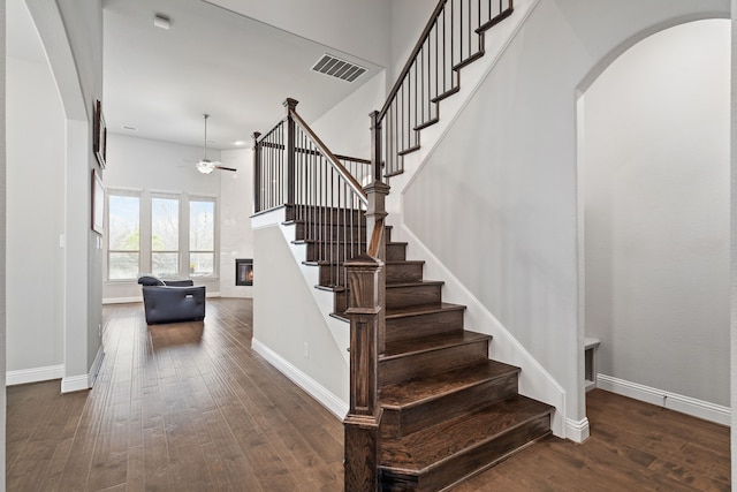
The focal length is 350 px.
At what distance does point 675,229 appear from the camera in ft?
8.73

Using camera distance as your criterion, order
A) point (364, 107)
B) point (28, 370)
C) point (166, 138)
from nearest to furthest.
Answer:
1. point (28, 370)
2. point (364, 107)
3. point (166, 138)

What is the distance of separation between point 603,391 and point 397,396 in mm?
2128

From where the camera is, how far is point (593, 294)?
315 centimetres

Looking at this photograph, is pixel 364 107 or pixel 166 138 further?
pixel 166 138

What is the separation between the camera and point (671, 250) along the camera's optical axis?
268 centimetres

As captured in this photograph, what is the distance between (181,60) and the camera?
16.3 ft

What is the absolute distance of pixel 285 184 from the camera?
3.94 meters

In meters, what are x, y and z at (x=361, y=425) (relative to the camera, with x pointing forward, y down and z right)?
(1.65, 0.85, -0.04)

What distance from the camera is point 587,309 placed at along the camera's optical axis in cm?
317

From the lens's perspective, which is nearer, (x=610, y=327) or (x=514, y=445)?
(x=514, y=445)

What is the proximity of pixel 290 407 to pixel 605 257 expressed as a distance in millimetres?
2950

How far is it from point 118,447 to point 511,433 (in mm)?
2397

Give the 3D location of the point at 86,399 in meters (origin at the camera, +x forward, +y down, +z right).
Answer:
(2.85, 1.25, -2.30)

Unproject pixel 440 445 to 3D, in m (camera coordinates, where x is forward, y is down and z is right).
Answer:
(1.90, 1.08, 0.39)

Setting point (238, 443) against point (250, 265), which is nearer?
point (238, 443)

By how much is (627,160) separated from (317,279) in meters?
2.77

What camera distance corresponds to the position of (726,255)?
2.42 metres

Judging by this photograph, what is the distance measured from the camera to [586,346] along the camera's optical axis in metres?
2.92

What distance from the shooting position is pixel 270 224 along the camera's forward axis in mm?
3846

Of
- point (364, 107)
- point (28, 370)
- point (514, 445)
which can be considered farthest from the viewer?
point (364, 107)

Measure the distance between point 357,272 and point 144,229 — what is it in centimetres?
868

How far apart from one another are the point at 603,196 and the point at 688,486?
7.06ft
